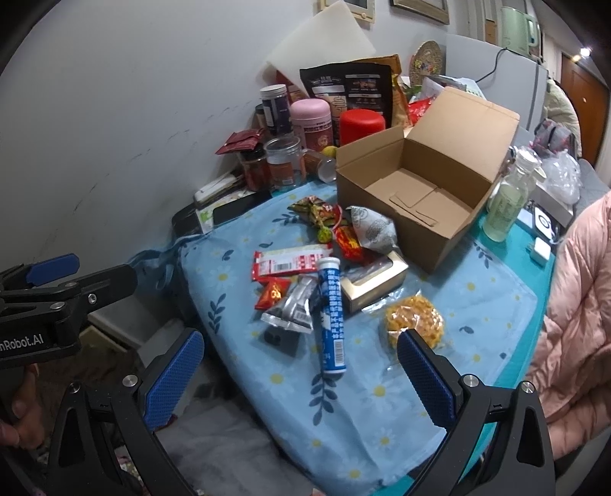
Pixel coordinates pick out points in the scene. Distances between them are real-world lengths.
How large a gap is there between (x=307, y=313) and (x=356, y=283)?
0.08 m

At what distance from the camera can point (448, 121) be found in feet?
1.34

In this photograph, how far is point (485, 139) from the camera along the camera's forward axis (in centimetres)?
35.0

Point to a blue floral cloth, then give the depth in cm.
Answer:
(367, 405), 24.1 cm

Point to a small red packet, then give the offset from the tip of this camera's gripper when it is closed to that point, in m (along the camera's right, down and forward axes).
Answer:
(273, 292), offset (-0.040, 0.009, 0.203)

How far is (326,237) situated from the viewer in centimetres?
40.5

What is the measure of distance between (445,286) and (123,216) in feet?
2.45

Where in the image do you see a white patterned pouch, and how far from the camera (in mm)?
[372, 227], 340 mm

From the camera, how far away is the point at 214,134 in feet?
1.71

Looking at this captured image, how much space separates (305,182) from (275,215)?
0.12m

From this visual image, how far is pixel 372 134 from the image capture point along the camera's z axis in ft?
1.36

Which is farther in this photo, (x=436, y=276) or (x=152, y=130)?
(x=152, y=130)

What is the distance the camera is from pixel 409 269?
14.07 inches

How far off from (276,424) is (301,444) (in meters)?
0.04

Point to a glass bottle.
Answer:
[508,202]

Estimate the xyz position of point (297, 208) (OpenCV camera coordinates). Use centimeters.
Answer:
(-0.6, -9.7, 43.3)

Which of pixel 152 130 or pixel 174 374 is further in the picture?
pixel 152 130

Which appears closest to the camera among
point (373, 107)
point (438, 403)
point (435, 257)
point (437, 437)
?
point (438, 403)

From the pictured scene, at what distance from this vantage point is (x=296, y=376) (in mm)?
282

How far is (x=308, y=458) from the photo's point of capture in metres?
0.21

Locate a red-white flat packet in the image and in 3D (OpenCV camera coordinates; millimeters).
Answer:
[290, 261], at (-17, 2, 392)

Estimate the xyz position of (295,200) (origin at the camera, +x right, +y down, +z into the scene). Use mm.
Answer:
(-11, -131, 503)

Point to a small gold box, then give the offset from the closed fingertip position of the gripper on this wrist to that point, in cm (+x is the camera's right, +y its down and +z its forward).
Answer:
(374,281), offset (10.0, -0.9, 17.9)
